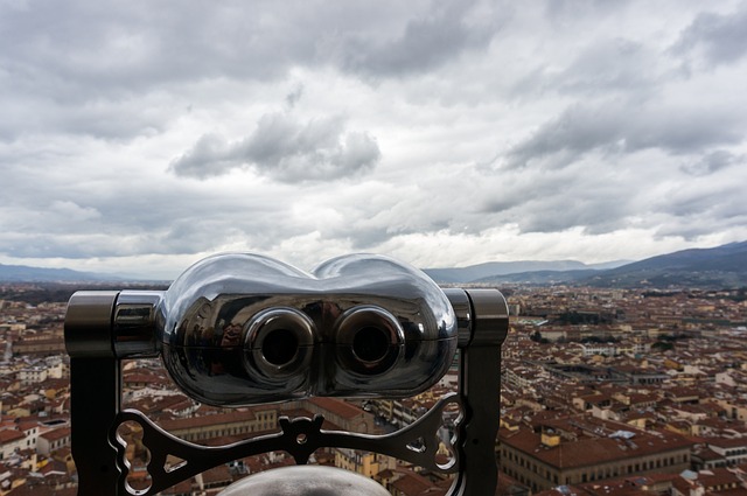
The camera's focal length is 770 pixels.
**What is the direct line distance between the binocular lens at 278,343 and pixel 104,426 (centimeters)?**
roughly 17.5 centimeters

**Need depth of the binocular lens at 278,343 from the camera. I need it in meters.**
Roughly 0.562 meters from the viewpoint.

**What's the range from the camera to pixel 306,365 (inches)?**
About 22.3 inches.

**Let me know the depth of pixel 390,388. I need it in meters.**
Estimated at 0.594 meters.

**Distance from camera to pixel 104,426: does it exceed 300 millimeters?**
Yes.

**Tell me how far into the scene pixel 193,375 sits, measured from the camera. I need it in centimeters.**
Depth: 56.7 centimeters.

